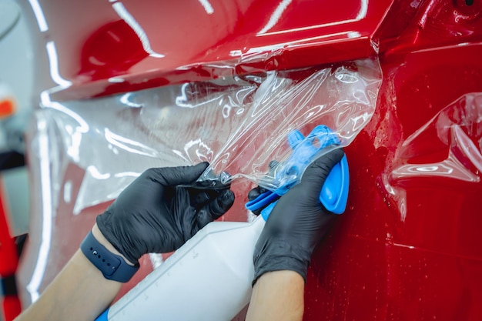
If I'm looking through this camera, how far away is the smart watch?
65.7 centimeters
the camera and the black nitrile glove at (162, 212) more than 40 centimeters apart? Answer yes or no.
yes
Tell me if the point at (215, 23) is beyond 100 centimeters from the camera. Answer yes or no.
no
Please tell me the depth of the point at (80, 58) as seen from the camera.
79.1 centimeters
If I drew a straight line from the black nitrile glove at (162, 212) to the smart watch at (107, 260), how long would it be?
7.9 centimeters
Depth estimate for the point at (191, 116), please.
73.0 centimeters
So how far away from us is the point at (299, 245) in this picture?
56.9 centimeters
